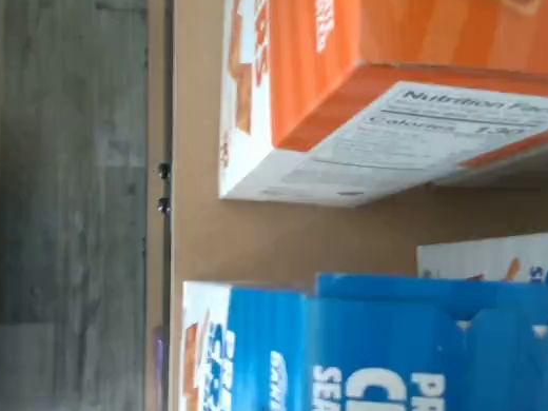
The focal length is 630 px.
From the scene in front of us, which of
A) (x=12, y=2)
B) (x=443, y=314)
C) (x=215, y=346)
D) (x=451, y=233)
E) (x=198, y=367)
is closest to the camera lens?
(x=443, y=314)

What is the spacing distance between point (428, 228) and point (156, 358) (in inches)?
24.25

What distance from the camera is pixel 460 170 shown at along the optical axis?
226 mm

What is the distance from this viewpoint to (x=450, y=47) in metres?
0.125

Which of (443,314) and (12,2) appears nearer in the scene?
(443,314)

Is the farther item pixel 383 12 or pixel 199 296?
pixel 199 296

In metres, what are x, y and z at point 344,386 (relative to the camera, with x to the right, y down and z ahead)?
(0.012, 0.031, 0.110)

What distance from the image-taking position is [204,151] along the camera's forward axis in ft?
1.074

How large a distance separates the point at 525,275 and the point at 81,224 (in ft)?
2.826

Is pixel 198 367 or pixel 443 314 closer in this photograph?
pixel 443 314

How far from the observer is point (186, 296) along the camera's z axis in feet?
0.983

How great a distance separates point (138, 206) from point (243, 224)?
0.737 metres

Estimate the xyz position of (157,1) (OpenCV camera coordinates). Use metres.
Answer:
(-0.186, -0.325, 1.016)

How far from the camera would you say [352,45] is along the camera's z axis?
127mm

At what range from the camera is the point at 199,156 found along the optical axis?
0.326 meters

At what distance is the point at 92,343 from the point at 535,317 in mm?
954

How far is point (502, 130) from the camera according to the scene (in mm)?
166

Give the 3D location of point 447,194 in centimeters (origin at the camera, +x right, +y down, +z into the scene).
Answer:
(9.5, -0.6, 35.1)

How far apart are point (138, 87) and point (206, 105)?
2.506 ft

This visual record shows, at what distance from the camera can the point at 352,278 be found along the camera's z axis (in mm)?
114

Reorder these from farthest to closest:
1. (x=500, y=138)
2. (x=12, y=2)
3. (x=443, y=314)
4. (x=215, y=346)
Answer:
(x=12, y=2) > (x=215, y=346) > (x=500, y=138) > (x=443, y=314)

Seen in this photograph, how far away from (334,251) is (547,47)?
21.4 centimetres

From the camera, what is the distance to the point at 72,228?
39.63 inches
